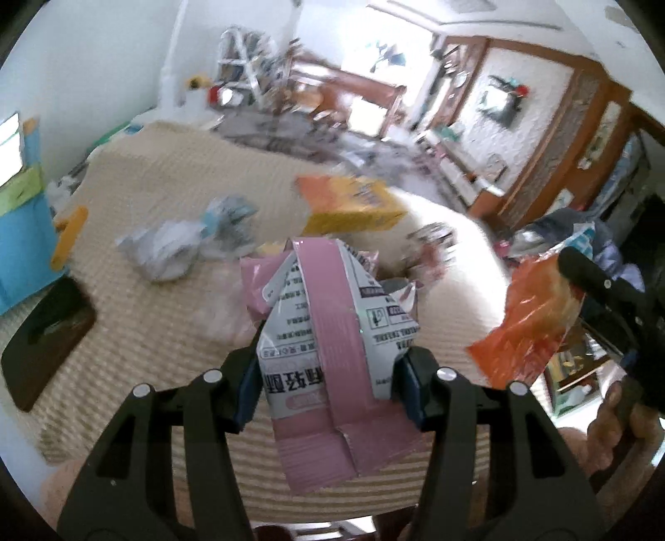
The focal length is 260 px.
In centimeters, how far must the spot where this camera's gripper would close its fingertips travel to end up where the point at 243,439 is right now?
13.1

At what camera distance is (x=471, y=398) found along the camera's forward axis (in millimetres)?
61

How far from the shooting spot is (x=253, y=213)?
0.31 meters

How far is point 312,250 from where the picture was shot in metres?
0.11

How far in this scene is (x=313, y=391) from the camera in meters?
0.08

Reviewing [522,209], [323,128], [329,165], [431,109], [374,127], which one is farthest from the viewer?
[431,109]

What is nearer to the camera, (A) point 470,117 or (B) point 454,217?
(B) point 454,217

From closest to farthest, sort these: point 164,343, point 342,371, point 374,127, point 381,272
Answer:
point 342,371 < point 164,343 < point 381,272 < point 374,127

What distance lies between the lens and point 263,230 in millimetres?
323

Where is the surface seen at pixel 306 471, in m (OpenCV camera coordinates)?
(-0.009, 0.079, 0.072)

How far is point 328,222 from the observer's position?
24.8 cm

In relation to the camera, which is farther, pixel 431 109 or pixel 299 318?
pixel 431 109

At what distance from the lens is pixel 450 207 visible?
558mm

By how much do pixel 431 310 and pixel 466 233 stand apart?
26.5 centimetres

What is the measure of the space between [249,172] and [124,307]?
0.978ft

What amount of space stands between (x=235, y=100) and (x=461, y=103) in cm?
379.3

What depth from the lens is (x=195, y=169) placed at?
36.2cm

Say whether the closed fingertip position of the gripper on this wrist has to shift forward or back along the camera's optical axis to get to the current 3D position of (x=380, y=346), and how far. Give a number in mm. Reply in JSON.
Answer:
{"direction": "back", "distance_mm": 40}

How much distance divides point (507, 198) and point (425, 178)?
7.714 ft

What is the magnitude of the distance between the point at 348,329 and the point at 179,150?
443mm

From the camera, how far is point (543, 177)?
1.75 m

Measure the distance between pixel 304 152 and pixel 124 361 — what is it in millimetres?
503

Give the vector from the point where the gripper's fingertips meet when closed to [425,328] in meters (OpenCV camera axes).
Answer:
(0.116, 0.047, 0.161)

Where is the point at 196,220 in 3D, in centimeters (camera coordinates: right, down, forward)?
(-17.5, -5.4, 29.9)

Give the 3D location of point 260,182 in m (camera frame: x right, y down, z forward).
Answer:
(-0.114, -0.129, 0.394)

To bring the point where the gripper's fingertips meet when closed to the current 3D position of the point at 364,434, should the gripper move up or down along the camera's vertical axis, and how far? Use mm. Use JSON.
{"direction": "down", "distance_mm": 31}

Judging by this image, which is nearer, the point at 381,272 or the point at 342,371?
the point at 342,371
